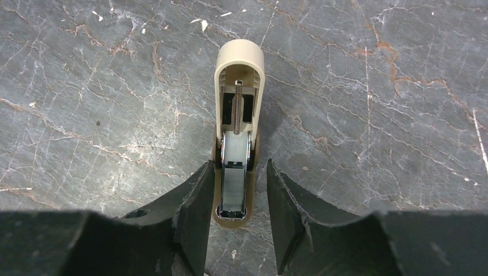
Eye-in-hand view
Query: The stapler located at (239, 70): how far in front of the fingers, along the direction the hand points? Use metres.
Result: 0.013 metres
